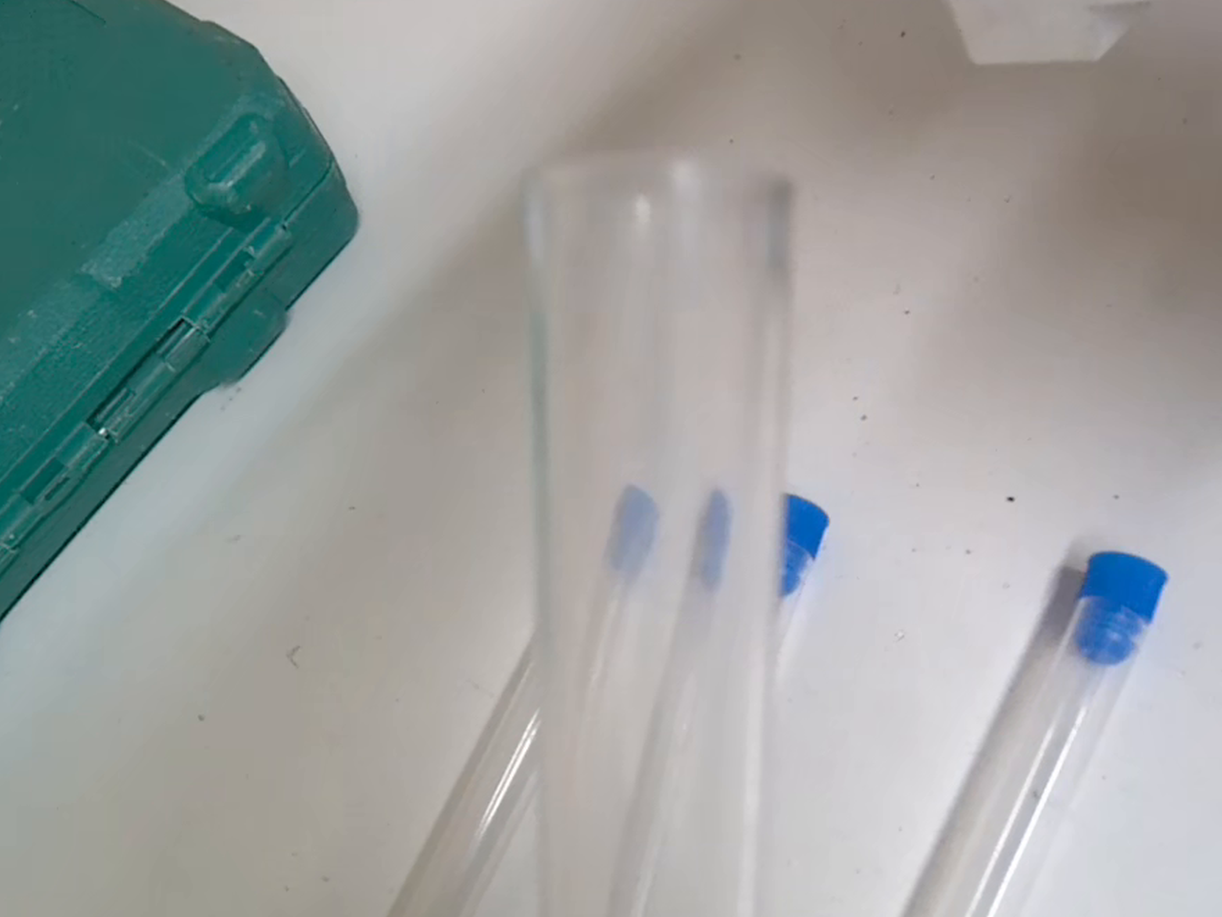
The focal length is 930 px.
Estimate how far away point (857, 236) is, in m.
0.258
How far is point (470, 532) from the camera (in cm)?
24.7
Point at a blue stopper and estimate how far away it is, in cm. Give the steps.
Position in the image: (1121, 588)
Endpoints: (1097, 662), (1132, 557)
Apparent size = √((1132 - 1097)² + (662 - 557)²) = 111 px
Real size ≈ 2.3 cm
Distance = focal length · real size / apparent size = 930 · 2.3 / 111 = 19.3 cm
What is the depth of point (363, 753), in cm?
23.1
